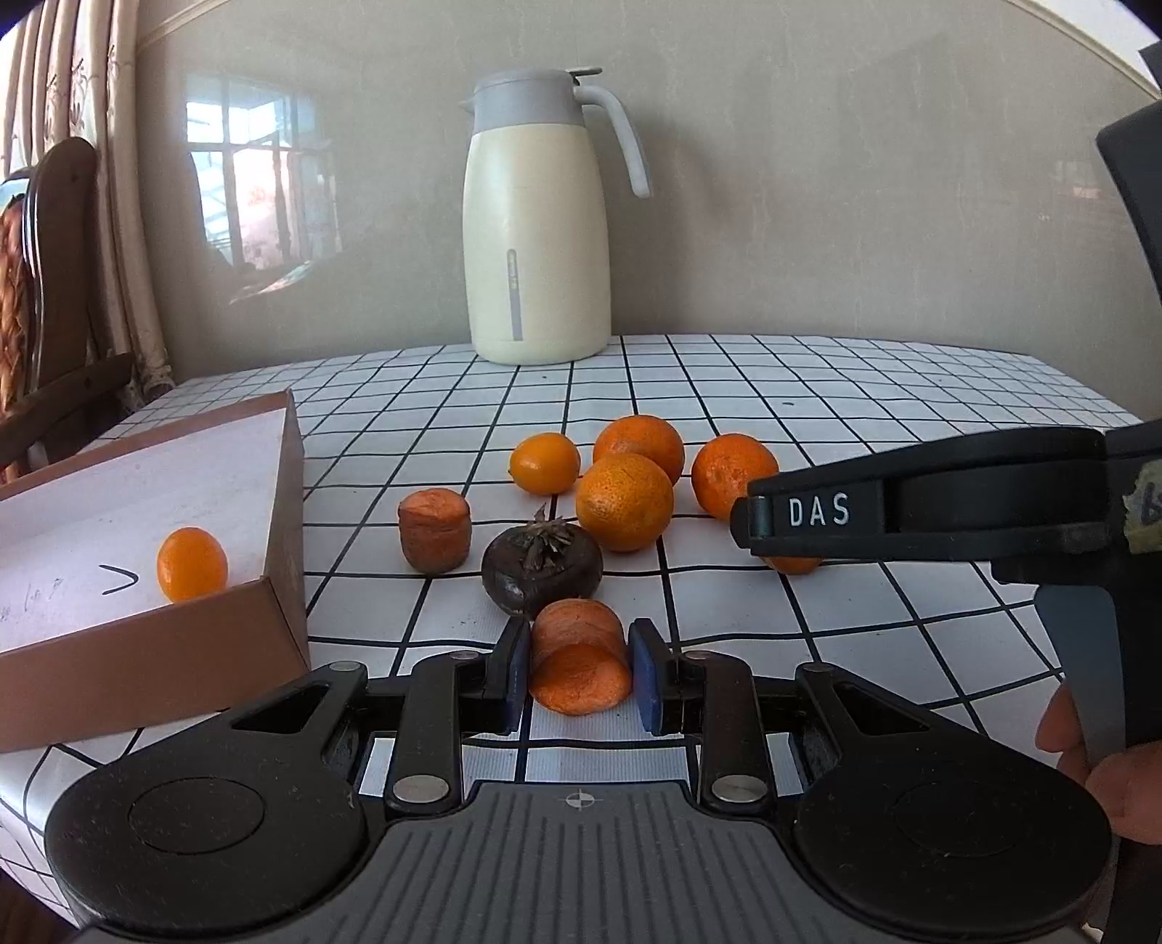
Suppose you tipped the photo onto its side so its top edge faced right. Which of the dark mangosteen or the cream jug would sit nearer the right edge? The cream jug
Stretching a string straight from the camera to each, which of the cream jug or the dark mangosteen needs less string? The dark mangosteen
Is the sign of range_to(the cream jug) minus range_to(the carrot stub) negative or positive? Positive
